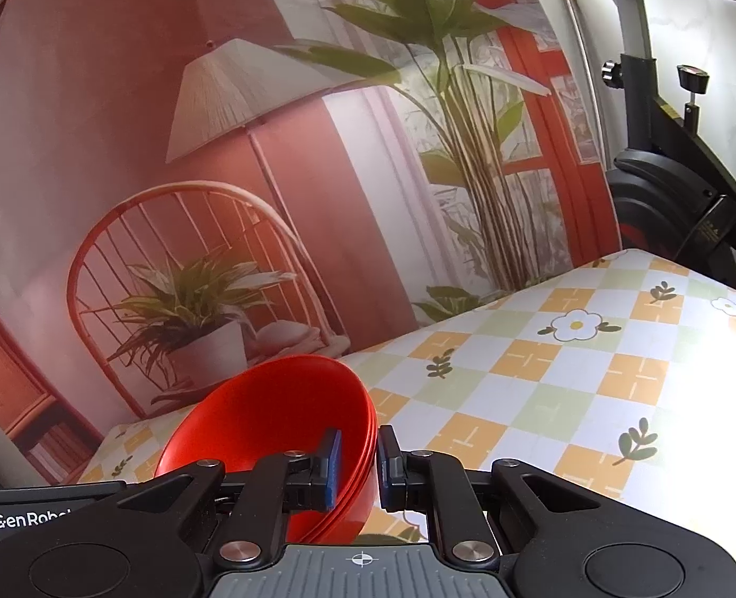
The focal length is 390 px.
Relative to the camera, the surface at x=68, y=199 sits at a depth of 451 millimeters.
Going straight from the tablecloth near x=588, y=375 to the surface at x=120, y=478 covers 597 millimeters.
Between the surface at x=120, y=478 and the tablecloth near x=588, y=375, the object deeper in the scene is the surface at x=120, y=478.
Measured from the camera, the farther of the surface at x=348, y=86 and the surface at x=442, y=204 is the surface at x=442, y=204.
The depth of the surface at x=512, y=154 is 544 millimeters.
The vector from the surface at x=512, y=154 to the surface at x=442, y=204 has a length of 136 millimeters.
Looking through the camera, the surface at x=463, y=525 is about 59 millimeters away.
